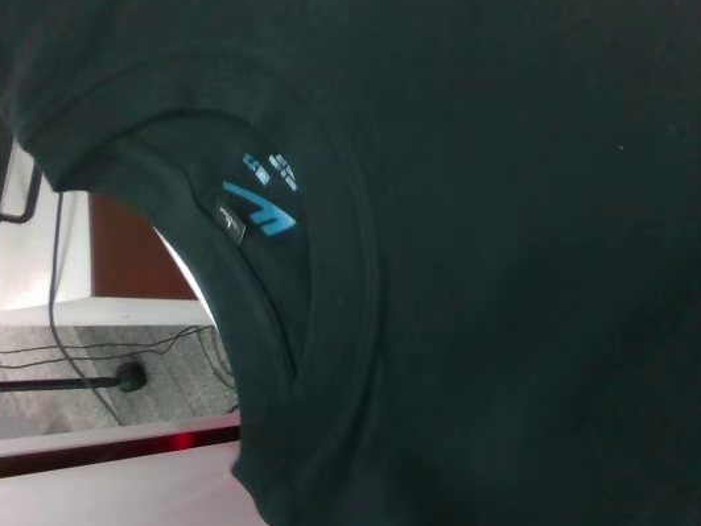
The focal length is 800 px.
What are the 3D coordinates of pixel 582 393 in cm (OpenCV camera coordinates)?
(7.1, 4.0, 24.5)

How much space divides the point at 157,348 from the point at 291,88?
0.96 metres

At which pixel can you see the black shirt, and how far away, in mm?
(520, 216), 257 mm

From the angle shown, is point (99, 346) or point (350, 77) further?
point (99, 346)

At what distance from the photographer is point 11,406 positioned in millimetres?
1437

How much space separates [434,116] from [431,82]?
12 mm

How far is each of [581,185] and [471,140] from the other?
0.04m

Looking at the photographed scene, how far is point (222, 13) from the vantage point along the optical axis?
1.077 ft

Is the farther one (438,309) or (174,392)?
(174,392)

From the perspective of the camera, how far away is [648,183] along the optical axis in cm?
24.0

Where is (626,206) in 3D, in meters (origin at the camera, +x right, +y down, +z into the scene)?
(0.084, -0.017, 0.243)

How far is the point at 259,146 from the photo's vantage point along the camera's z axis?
31.6 cm

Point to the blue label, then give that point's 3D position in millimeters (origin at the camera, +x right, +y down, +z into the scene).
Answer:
[264, 211], at (-34, -20, 314)

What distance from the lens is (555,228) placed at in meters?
0.25

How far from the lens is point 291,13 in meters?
0.31

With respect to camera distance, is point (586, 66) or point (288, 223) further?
point (288, 223)

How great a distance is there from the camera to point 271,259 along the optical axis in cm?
31.1

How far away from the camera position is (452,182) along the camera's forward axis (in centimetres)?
27.0

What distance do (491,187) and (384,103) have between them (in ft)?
0.17
